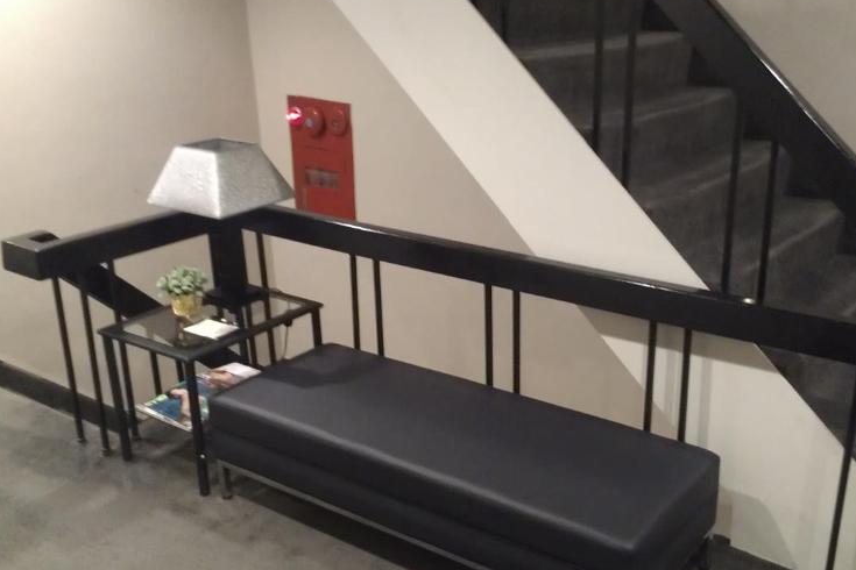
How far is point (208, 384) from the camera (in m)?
2.697
